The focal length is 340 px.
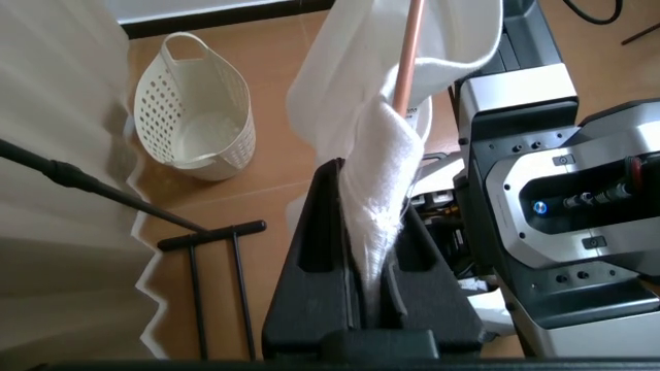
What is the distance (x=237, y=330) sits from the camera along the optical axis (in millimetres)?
1178

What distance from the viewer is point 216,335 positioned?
3.861ft

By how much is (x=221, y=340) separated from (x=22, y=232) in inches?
27.99

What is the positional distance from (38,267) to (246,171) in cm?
72.8

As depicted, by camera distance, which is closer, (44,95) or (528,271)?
(528,271)

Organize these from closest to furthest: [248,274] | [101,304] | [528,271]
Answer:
[528,271], [101,304], [248,274]

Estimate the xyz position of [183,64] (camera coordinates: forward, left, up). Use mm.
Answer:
(1157, 498, 421)

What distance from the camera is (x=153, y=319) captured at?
1160 millimetres

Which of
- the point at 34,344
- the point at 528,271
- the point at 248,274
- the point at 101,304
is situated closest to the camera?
the point at 528,271

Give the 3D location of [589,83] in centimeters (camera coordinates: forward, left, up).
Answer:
(154.7, -123.0, 47.5)

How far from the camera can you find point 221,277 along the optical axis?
1.228m

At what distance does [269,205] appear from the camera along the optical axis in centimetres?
129.1

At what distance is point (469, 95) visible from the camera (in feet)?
1.430

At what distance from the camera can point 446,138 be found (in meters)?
1.380

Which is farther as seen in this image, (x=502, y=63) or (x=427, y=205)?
(x=427, y=205)

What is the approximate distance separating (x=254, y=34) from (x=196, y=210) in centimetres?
82.3

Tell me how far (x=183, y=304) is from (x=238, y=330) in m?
0.224

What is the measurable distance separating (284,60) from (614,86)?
1526 mm

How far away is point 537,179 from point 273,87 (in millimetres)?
1194

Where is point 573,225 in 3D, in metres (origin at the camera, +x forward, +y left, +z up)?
(0.404, -0.302, -0.049)

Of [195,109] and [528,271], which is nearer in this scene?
[528,271]

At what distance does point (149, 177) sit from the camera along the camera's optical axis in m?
1.352

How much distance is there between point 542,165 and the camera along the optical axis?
41.8 centimetres
